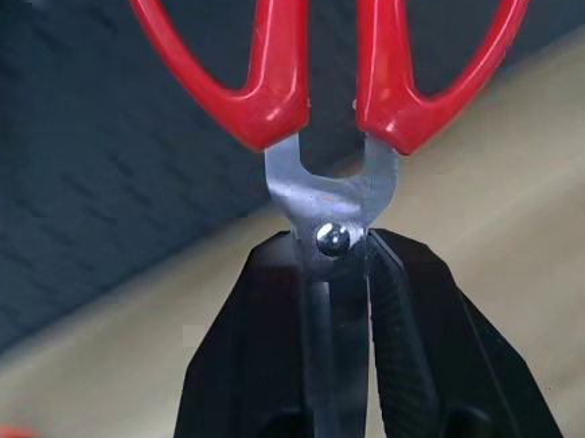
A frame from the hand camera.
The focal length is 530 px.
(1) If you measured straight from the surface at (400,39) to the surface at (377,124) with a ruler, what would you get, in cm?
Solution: 1.4 centimeters
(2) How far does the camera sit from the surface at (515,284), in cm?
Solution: 27.7 centimeters
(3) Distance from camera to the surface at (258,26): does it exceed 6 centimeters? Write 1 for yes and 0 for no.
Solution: 1
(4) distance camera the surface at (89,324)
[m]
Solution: 0.314 meters
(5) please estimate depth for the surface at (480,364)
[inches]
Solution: 2.6 inches
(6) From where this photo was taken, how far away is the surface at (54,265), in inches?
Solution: 12.2 inches
